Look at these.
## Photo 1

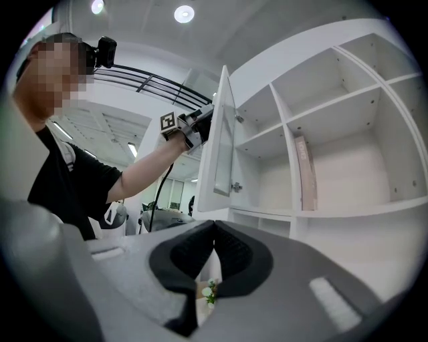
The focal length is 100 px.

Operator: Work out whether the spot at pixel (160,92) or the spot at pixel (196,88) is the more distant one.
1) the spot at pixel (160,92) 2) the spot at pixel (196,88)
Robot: 2
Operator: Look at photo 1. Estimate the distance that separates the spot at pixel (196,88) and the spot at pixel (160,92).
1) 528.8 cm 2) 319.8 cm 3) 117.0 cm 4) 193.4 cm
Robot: 4
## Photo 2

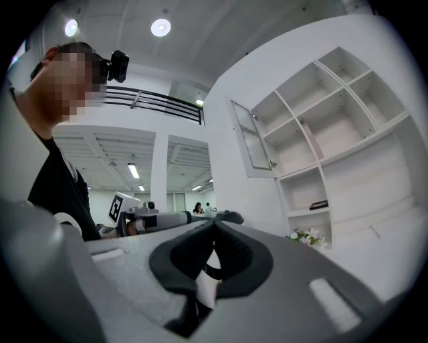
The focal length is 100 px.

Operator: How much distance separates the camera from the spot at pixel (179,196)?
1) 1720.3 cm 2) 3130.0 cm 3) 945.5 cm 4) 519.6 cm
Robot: 4
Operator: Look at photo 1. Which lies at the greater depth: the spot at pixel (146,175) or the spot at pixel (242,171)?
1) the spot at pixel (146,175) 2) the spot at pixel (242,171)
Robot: 2
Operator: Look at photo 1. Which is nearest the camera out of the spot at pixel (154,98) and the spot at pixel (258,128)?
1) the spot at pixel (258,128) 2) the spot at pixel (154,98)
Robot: 1
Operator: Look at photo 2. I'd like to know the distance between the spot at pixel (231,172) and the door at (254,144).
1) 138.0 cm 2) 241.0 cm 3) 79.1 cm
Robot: 3
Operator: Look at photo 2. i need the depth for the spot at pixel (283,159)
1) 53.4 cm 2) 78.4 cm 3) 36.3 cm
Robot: 2
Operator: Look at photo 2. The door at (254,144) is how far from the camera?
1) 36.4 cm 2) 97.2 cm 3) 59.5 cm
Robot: 3
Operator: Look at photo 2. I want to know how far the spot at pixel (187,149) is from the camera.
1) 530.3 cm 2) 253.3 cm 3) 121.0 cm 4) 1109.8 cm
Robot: 2
